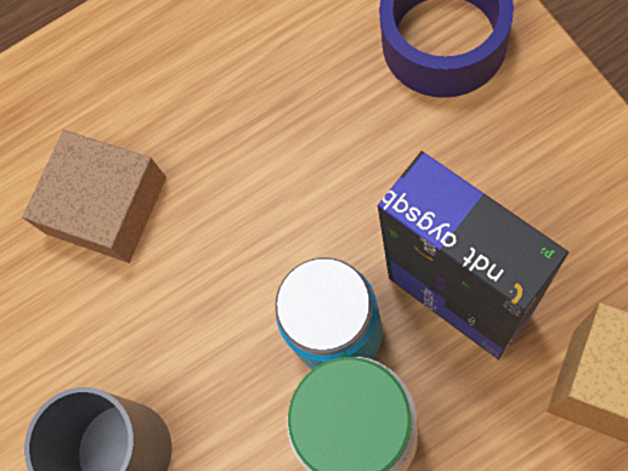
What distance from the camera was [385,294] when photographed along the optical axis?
64.2cm

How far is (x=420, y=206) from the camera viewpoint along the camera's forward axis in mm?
478

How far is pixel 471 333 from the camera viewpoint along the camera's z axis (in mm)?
602

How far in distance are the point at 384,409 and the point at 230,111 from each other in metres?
0.299

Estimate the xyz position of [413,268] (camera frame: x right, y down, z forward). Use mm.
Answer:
(61, 20, 556)

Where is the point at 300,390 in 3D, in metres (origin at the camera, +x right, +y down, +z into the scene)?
(-0.007, 0.085, 0.496)

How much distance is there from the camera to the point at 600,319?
522mm

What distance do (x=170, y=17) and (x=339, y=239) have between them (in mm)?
233

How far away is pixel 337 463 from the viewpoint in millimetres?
483

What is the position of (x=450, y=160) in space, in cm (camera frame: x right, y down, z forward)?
(10.0, -5.5, 66.4)

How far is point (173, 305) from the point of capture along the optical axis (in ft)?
2.158

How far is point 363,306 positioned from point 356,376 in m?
0.058

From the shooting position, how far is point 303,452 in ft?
1.597

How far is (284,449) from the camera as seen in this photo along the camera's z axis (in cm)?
62.0

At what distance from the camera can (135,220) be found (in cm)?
65.5
